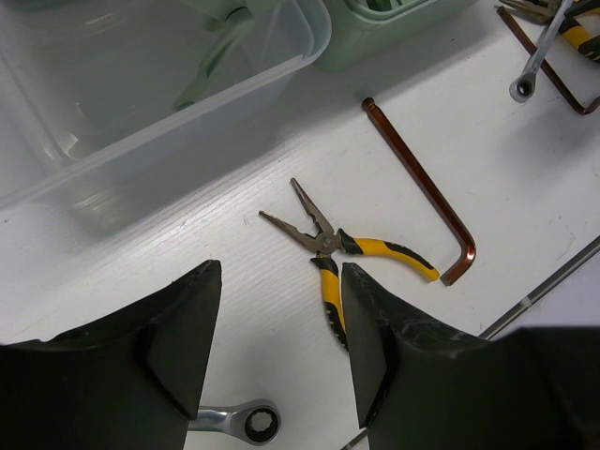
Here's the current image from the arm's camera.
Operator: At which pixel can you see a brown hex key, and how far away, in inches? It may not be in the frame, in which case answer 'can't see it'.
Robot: 427,187, 12.9 inches
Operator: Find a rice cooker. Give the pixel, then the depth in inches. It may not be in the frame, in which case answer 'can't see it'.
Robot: can't see it
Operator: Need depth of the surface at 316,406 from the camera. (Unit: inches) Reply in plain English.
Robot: The distance from the camera to the surface at 316,406 comes out to 11.9 inches.
